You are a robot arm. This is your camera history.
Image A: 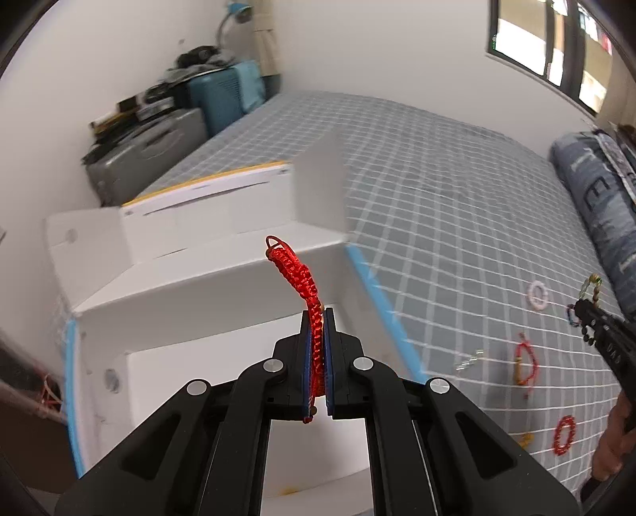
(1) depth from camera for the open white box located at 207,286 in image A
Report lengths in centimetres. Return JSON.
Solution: {"result_cm": 22.4}
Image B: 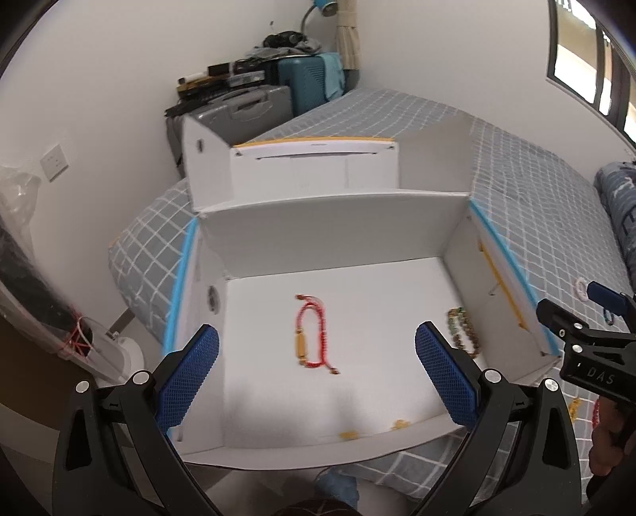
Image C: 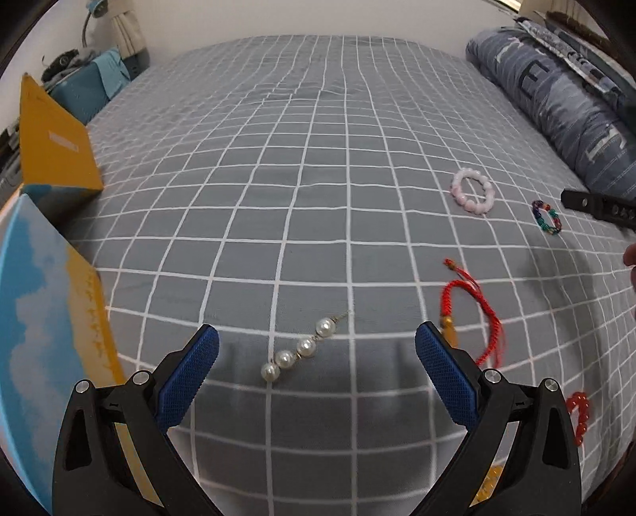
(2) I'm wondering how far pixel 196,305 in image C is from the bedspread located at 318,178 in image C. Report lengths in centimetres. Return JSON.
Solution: {"result_cm": 16.1}
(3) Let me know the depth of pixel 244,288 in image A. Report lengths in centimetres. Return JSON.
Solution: {"result_cm": 24.6}
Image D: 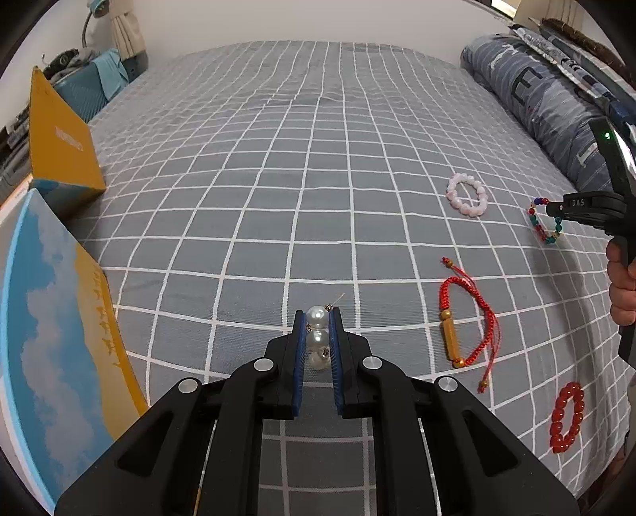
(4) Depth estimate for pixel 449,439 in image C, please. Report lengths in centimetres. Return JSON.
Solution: {"result_cm": 10.6}
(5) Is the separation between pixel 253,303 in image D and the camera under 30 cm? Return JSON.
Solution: {"result": true}
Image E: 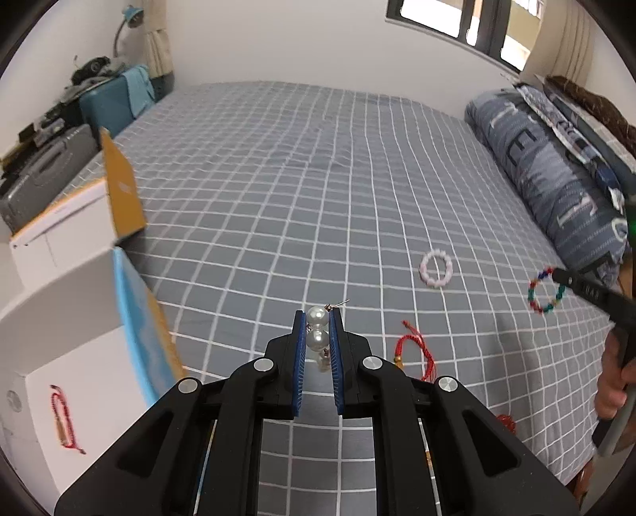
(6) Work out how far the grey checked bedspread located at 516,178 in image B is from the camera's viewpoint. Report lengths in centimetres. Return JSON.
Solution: {"result_cm": 59.5}
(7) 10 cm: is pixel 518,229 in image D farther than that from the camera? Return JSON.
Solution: {"result": true}
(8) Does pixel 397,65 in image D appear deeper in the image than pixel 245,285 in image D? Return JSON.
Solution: {"result": true}
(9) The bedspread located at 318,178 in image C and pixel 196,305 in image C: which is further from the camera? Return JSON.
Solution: {"result": "bedspread located at 318,178 in image C"}
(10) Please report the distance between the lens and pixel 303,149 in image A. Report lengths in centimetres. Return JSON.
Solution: {"result_cm": 67.5}
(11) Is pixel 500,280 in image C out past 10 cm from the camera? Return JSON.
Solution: {"result": true}
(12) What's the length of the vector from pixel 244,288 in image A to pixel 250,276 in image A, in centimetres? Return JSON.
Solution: {"result_cm": 1.8}
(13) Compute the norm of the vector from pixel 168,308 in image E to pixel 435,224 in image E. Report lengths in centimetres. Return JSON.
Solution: {"result_cm": 47.8}
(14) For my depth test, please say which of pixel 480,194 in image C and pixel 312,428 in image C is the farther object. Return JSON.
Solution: {"result": "pixel 480,194 in image C"}
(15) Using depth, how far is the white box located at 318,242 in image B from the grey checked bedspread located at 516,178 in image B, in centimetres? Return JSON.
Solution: {"result_cm": 79.2}
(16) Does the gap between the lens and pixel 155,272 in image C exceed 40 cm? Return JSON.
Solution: {"result": false}
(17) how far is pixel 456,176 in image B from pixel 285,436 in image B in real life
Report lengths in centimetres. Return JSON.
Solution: {"result_cm": 38.8}
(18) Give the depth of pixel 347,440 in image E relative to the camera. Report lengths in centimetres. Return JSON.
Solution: {"result_cm": 19.7}
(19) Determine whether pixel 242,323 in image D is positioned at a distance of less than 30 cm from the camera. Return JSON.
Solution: {"result": true}
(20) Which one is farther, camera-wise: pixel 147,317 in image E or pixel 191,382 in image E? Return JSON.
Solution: {"result": "pixel 147,317 in image E"}
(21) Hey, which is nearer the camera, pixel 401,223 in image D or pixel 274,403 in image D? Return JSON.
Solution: {"result": "pixel 274,403 in image D"}
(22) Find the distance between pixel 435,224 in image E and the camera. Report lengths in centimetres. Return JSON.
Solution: {"result_cm": 44.1}
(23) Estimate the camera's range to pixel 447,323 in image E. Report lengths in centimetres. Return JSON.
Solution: {"result_cm": 29.5}
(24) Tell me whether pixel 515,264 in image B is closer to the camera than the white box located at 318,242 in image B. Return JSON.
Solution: {"result": true}
